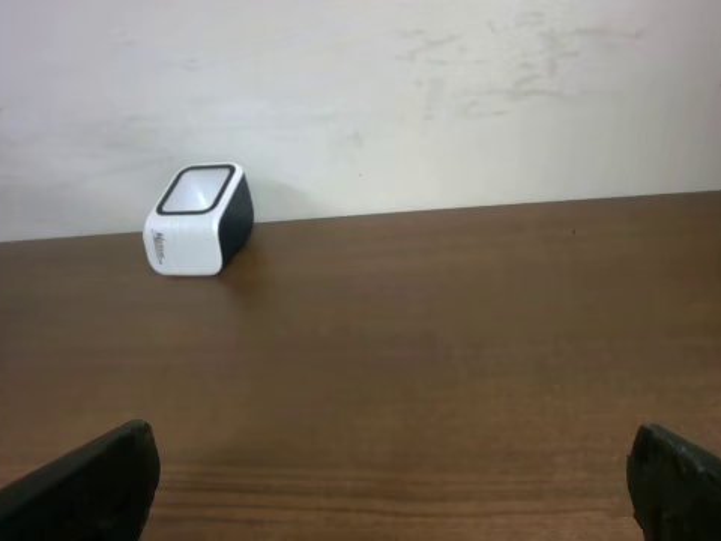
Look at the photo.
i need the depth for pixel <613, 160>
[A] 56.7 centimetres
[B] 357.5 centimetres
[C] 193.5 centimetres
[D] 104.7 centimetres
[A] 56.7 centimetres
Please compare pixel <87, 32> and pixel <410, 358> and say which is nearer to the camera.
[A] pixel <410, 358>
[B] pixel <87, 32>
[A] pixel <410, 358>
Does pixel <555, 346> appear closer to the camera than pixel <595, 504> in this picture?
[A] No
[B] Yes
[A] No
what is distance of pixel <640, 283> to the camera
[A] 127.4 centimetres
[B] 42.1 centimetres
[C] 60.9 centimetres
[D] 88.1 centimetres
[B] 42.1 centimetres
